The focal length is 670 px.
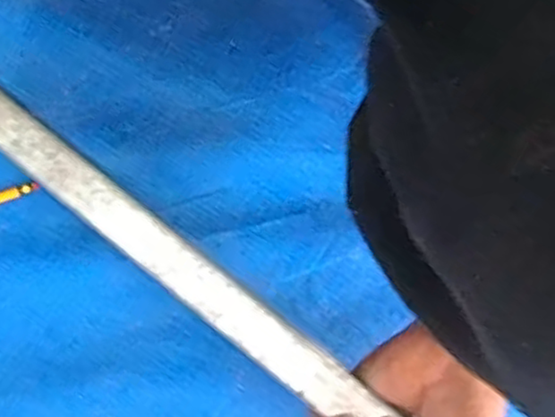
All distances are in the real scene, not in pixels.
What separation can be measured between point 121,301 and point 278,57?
242 mm

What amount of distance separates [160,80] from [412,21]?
0.928 ft

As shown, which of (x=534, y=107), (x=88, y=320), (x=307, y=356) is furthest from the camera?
(x=88, y=320)

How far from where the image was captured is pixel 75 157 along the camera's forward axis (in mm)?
452

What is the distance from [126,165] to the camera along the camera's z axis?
54.7cm

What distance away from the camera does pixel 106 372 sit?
53.0 centimetres

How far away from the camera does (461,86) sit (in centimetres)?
32.1

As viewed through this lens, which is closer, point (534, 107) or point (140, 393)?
point (534, 107)

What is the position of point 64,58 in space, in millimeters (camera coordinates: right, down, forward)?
(-181, -128, 547)

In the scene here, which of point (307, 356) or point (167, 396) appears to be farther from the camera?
point (167, 396)

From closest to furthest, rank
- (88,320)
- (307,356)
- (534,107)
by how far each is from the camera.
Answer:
(534,107), (307,356), (88,320)

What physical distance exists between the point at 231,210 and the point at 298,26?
167 mm

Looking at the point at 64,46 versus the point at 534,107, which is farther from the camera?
the point at 64,46

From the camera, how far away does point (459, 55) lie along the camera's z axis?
0.323 metres

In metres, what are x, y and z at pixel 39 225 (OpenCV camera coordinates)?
(-0.195, 0.014, 0.534)

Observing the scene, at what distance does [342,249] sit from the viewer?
0.575m

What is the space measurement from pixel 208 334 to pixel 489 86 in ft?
1.013

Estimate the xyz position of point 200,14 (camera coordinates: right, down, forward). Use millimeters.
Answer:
(-67, -167, 569)

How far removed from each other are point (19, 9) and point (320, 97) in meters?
0.269

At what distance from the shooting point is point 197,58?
22.32 inches

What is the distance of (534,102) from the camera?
30.7 cm

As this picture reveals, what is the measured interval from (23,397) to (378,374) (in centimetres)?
27.0

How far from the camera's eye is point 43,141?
0.448m
